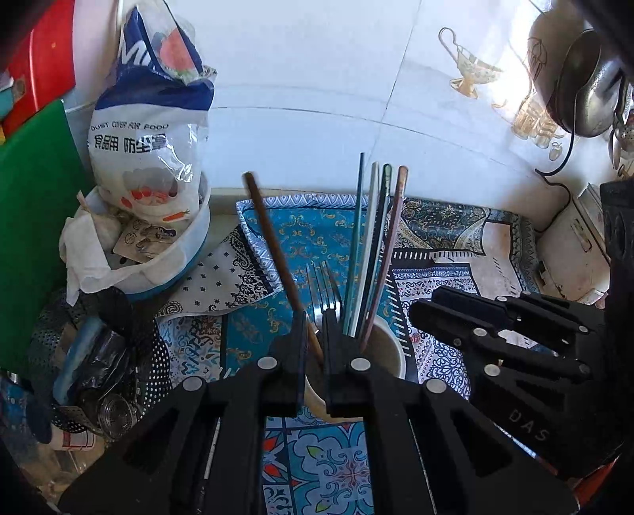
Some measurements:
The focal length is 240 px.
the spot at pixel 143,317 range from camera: 0.19m.
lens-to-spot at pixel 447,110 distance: 0.25m.
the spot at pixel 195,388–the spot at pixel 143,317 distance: 0.18m.
